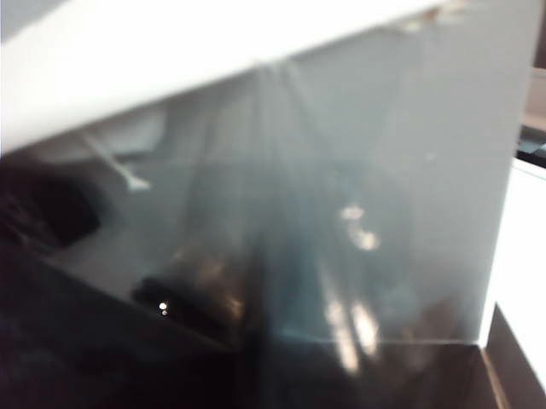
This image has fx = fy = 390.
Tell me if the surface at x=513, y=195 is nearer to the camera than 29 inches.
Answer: Yes
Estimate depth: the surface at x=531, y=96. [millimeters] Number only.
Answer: 475
